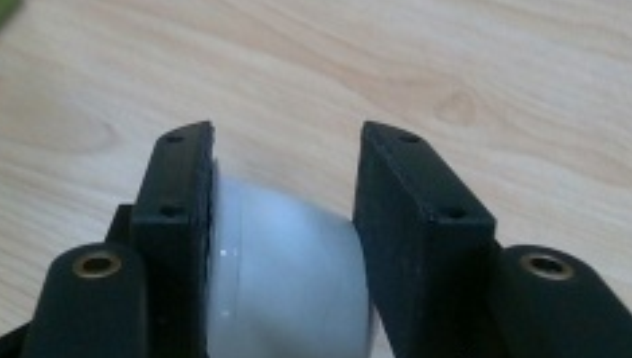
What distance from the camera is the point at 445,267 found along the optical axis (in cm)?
7.9

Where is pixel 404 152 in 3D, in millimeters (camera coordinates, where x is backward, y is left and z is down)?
(-95, -14, -4)

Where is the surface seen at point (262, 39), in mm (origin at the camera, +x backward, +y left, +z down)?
(-193, 18, -47)

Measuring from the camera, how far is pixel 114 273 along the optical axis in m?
0.067

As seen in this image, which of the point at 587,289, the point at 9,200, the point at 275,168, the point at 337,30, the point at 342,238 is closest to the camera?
the point at 587,289

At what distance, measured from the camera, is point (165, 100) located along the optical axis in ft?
0.564

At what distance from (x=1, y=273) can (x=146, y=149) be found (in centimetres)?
5.1

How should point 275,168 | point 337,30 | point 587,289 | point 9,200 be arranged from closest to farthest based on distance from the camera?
point 587,289 < point 9,200 < point 275,168 < point 337,30

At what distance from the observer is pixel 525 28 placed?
221 mm

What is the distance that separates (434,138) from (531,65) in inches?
2.04

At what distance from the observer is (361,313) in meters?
0.093

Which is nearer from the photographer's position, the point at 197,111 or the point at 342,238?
the point at 342,238

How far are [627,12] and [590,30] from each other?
0.87 inches

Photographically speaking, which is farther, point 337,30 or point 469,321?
point 337,30

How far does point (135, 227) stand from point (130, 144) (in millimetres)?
95

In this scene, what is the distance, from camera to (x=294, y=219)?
95 mm

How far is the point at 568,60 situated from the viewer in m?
0.216

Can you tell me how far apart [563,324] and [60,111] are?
143mm

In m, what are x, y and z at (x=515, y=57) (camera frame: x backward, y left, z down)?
(-0.211, -0.067, -0.042)

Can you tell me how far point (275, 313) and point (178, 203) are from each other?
0.022 meters

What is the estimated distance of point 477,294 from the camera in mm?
81

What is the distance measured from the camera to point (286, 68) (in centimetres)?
18.8
